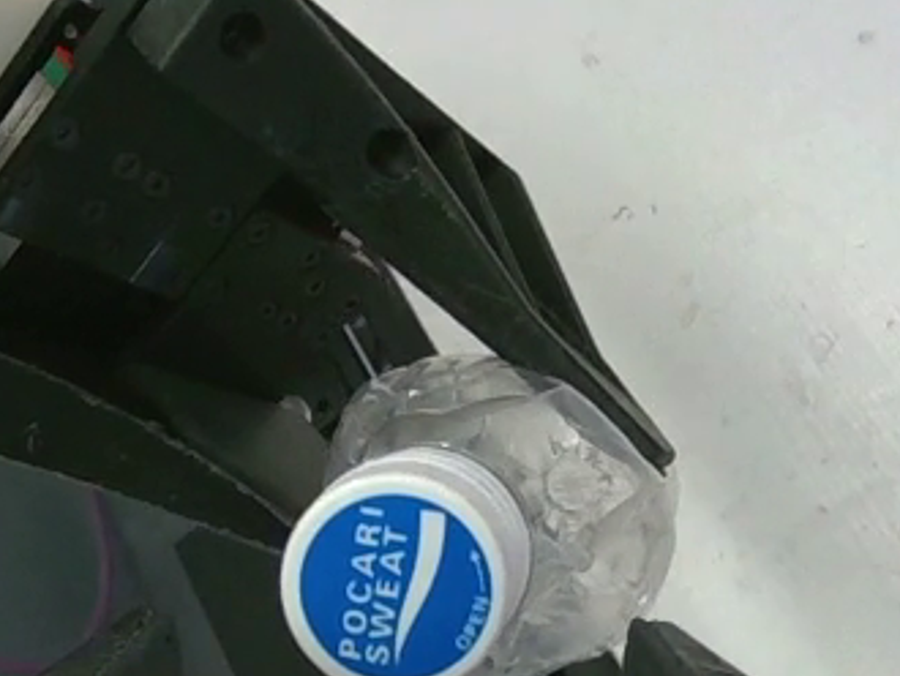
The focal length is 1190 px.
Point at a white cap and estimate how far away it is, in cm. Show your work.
Location: (407, 557)
Opposite edges: (300, 518), (505, 621)
Size in the image = sqrt((505 - 300)**2 + (621 - 518)**2) = 229 px
Physical size ~ 2.9 cm
Distance = focal length * physical size / size in the image = 1190 * 2.9 / 229 = 15.1 cm
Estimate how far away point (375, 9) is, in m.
0.635
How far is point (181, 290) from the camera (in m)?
0.229
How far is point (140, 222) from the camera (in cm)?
21.2
